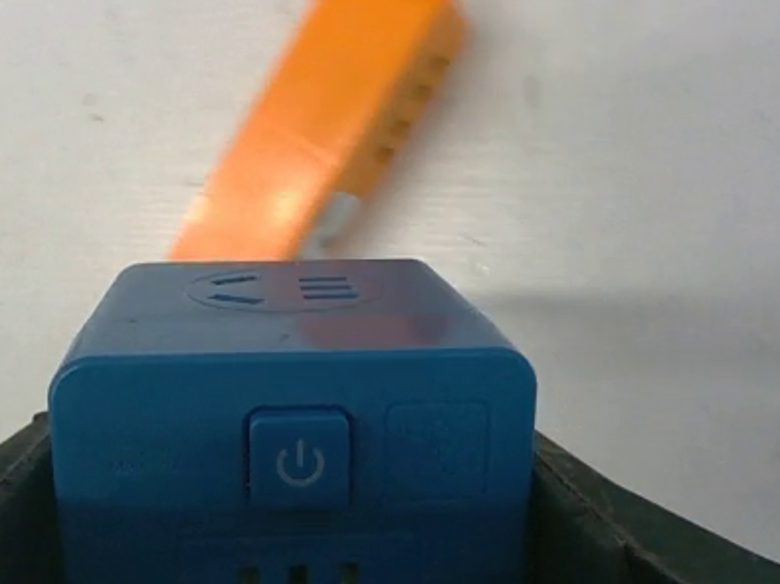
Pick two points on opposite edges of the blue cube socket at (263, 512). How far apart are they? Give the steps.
Physical size ≈ 5.5 cm
Edges: (61, 524), (527, 498)
Size in pixels = √((527 − 61)² + (524 − 498)²) = 467 px
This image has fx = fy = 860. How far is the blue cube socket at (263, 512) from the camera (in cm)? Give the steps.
Depth = focal length × physical size ÷ size in pixels = 860 × 5.5 ÷ 467 = 10.1 cm
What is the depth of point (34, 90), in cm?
31.7
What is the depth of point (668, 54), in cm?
25.0
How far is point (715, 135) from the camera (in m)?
0.25
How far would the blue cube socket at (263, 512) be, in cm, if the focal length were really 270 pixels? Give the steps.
Depth = focal length × physical size ÷ size in pixels = 270 × 5.5 ÷ 467 = 3.2 cm
